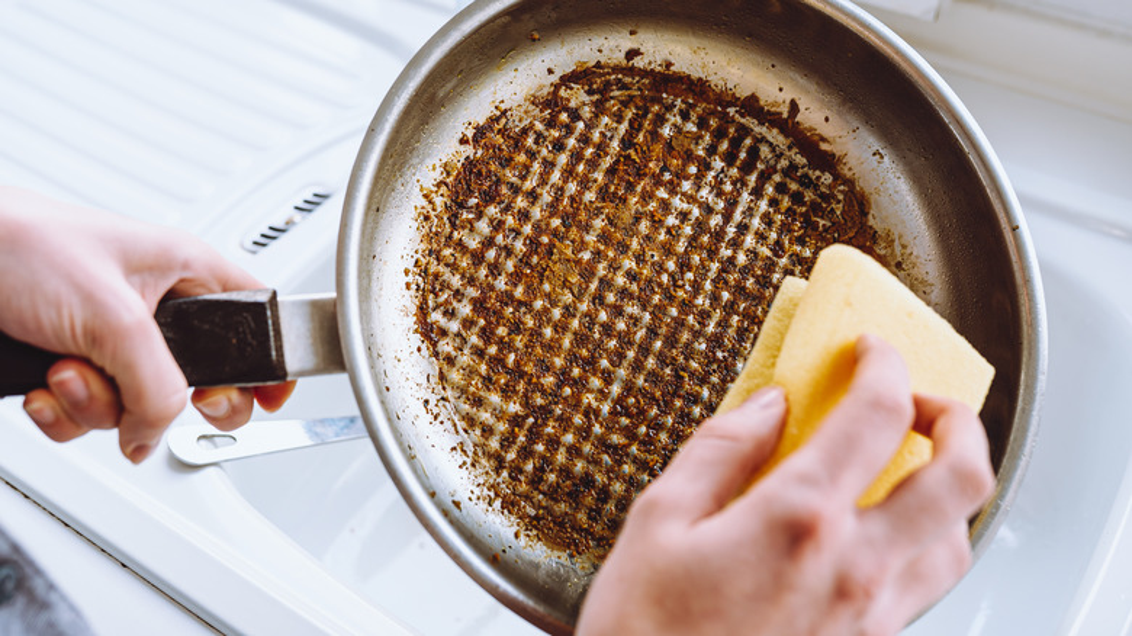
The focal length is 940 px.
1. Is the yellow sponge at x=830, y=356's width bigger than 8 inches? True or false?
false
